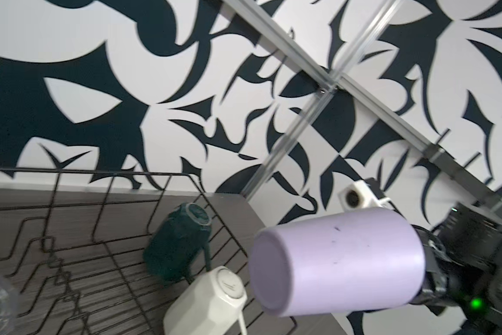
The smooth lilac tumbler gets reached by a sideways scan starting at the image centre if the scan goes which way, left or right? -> right
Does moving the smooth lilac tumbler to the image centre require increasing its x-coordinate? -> no
